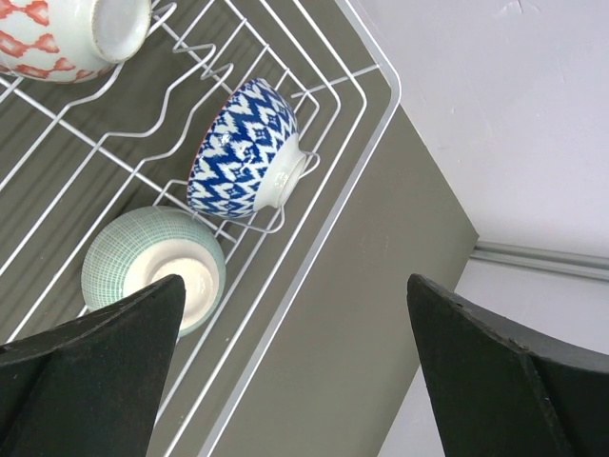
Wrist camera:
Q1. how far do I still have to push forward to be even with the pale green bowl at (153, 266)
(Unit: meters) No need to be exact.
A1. Around 0.07 meters

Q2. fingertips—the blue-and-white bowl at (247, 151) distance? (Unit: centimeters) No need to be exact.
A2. Around 13 centimeters

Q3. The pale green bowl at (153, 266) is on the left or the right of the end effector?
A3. Left

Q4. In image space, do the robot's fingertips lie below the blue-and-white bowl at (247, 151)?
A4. Yes

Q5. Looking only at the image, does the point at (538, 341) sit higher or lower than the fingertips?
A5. Lower

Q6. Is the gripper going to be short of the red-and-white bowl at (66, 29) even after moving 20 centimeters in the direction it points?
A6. No

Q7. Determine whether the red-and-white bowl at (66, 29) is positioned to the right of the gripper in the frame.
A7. No

